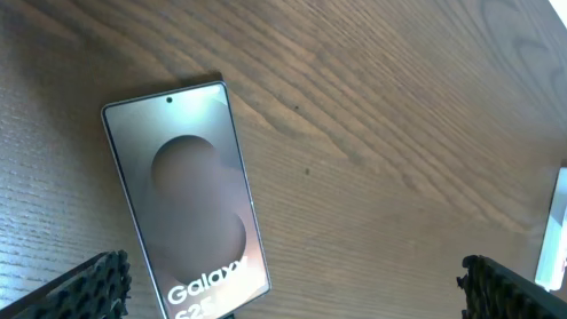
Input: how much further is point (463, 78) than point (256, 71) from the cam
Use cm.
Output: 15.2
Input: how much further is point (536, 262) than point (233, 54) from the cam
Use cm.
Output: 34.6
Input: how much further is point (412, 185) than point (354, 72) from the cam
Use cm.
Output: 6.6
Input: Please tell me the depth of point (143, 241) as seen from the camera. Use cm.
Output: 23.6
